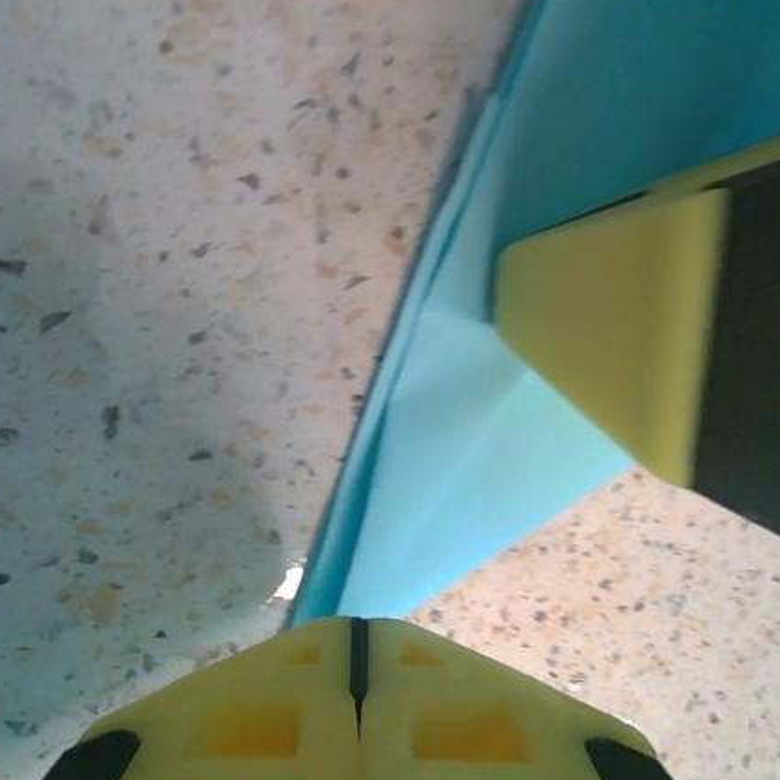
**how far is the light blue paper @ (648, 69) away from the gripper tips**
The fingertips are 10.5 cm from the light blue paper @ (648, 69).

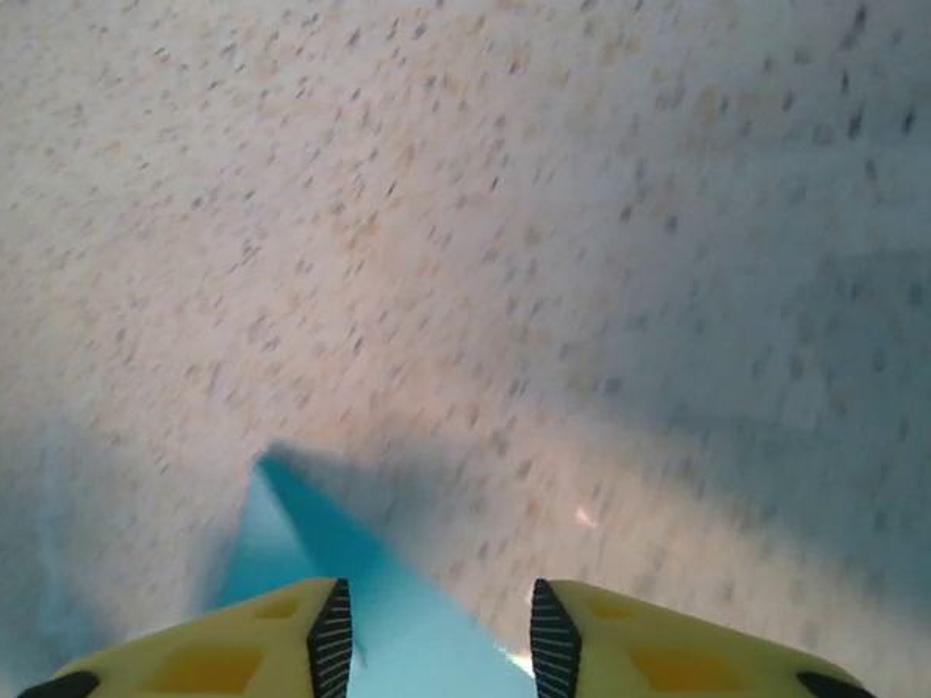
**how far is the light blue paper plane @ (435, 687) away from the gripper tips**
The fingertips are 6.8 cm from the light blue paper plane @ (435, 687).

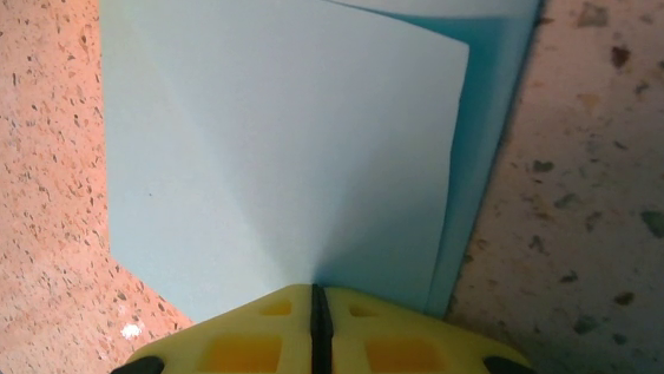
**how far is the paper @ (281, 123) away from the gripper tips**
The fingertips are 3.8 cm from the paper @ (281, 123).

